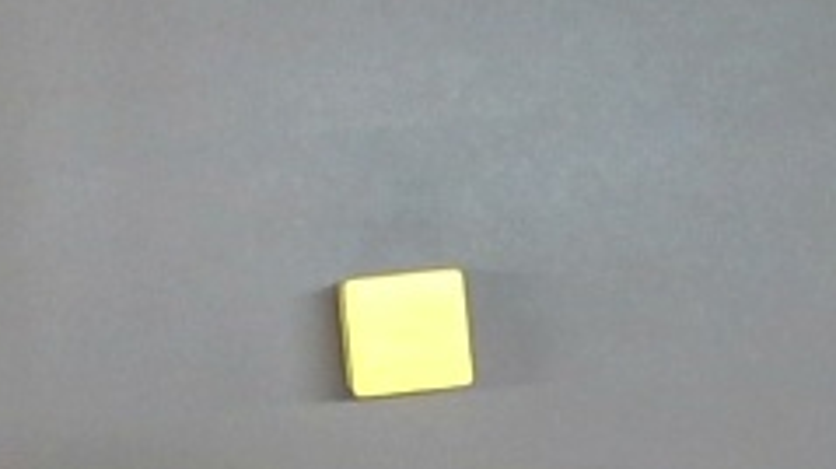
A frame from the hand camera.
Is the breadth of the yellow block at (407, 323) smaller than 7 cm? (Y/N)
Y
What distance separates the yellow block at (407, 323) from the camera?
Around 0.573 m
